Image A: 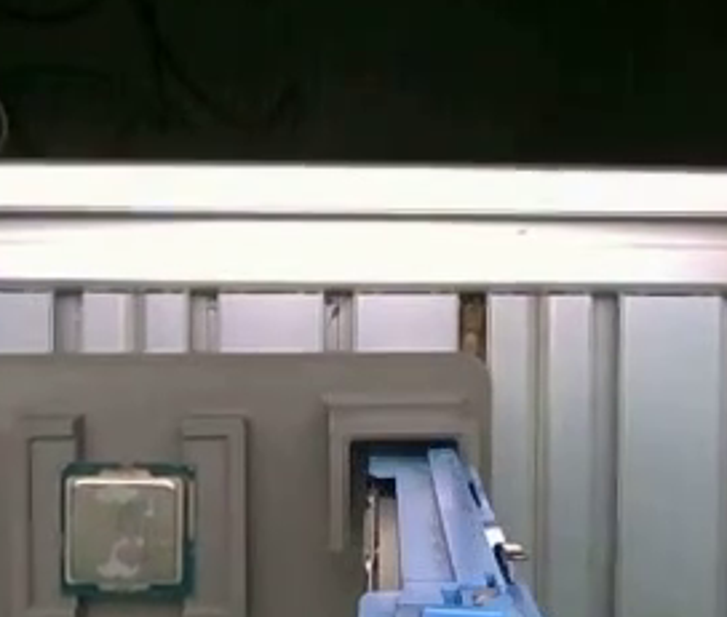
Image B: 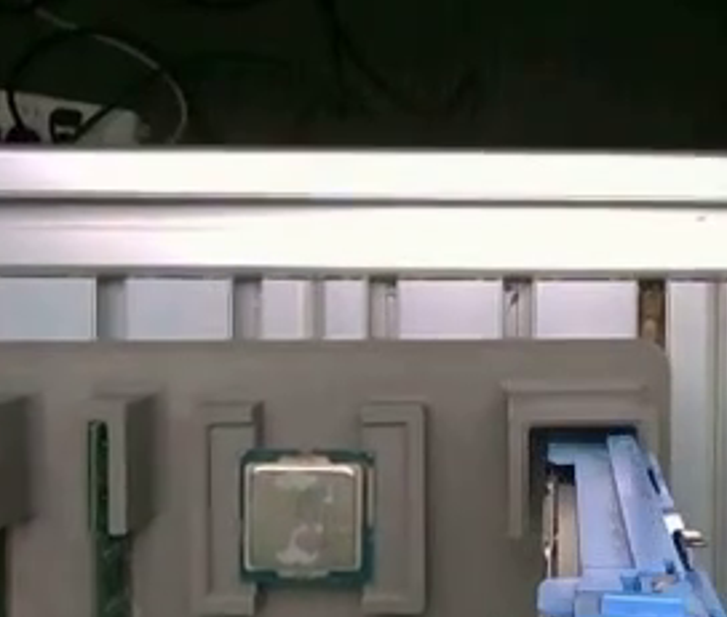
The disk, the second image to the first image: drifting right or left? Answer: left
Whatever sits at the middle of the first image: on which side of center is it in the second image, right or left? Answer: right
